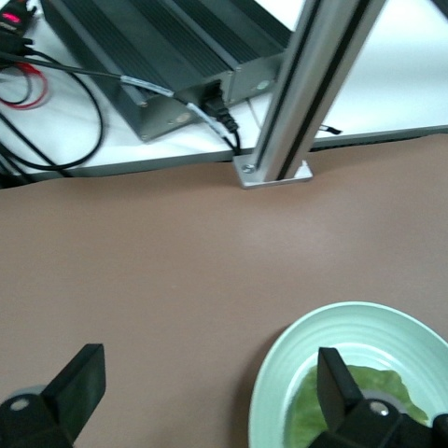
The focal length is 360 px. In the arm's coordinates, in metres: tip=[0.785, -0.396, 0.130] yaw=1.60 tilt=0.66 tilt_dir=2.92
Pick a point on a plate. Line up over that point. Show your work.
Plate: pixel (373, 335)
Spot straight below the gripper: (190, 398)
Gap right in the image ≈ 0.157 m
Gap up in the image ≈ 0.049 m
Image right, in the arm's axes = (cos(yaw), sin(yaw)) = (cos(1.60), sin(1.60)) = (-0.029, 1.000)
Image up, in the arm's axes = (-sin(yaw), cos(yaw)) = (-1.000, -0.029)
Move = gap right * image right + gap up * image up = 0.157 * (-0.029, 1.000) + 0.049 * (-1.000, -0.029) = (-0.054, 0.156) m
New position = tip + move = (0.785, -0.396) + (-0.054, 0.156) = (0.731, -0.240) m
Length of the move = sqrt((-0.054)^2 + 0.156^2) = 0.165 m
Lined up to begin with (within 0.02 m)? 0.165 >= 0.02, so no
